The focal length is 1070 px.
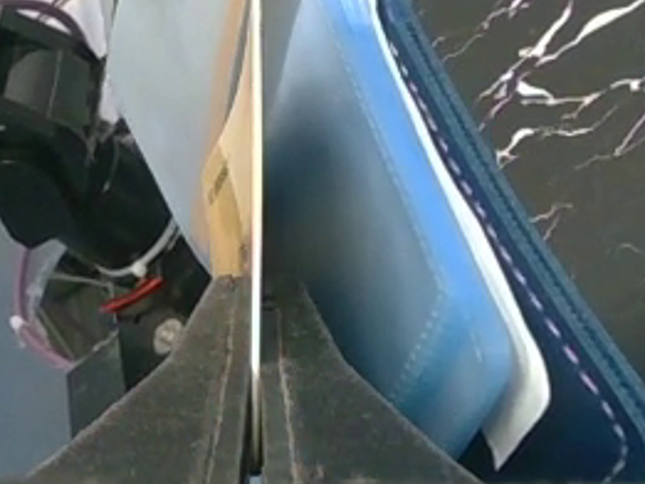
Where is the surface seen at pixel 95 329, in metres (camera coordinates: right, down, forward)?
(-0.125, 0.047, 0.587)

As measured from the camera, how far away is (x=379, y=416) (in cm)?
9.4

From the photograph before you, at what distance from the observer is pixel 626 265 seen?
0.399 meters

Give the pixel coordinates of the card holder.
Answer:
[384, 174]

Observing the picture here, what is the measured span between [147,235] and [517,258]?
0.444 meters

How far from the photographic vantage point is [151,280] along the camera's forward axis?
55.6 centimetres

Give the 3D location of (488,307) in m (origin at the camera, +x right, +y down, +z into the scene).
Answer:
(0.017, 0.007, 0.114)

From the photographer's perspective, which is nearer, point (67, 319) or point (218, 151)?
point (218, 151)

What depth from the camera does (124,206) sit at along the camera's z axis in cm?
53.2

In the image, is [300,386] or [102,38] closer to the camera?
[300,386]

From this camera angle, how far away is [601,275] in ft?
1.321

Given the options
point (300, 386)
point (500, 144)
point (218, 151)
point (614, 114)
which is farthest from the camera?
point (500, 144)

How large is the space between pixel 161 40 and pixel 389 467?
0.438 feet

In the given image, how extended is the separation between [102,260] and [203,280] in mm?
54

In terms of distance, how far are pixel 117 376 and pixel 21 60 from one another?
0.168 m

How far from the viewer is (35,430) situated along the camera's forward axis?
0.581 meters

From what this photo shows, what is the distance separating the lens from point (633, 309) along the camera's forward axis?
15.31 inches

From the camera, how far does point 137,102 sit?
22.4 cm
